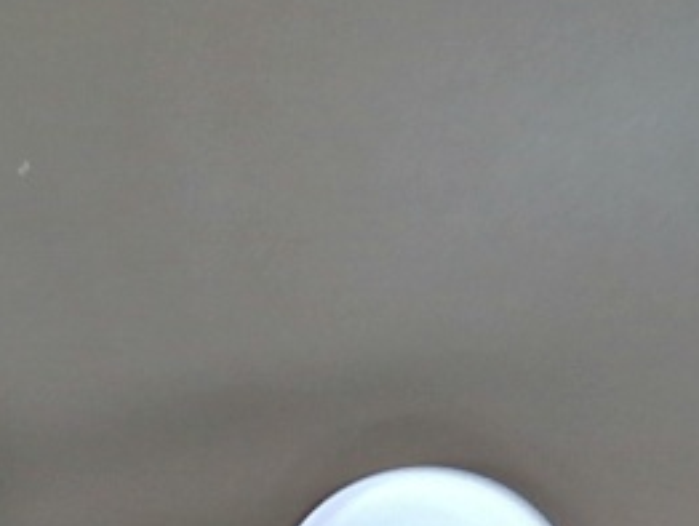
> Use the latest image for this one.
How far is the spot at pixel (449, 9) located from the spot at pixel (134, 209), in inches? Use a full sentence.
The 3D distance between the spot at pixel (449, 9) and the spot at pixel (134, 209) comes to 8.3 inches.
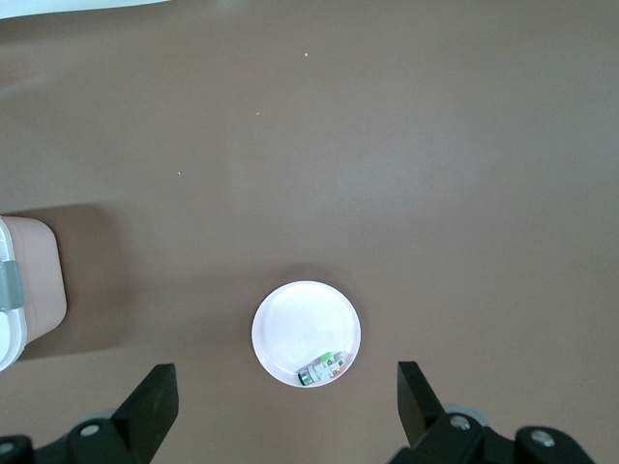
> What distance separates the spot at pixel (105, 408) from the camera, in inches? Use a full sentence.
By my estimate, the spot at pixel (105, 408) is 25.9 inches from the camera.
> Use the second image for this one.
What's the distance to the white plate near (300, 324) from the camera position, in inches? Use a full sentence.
The white plate near (300, 324) sits 25.4 inches from the camera.
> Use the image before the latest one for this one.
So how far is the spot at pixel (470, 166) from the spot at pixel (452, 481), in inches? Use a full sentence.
The distance separating the spot at pixel (470, 166) and the spot at pixel (452, 481) is roughly 7.1 inches.
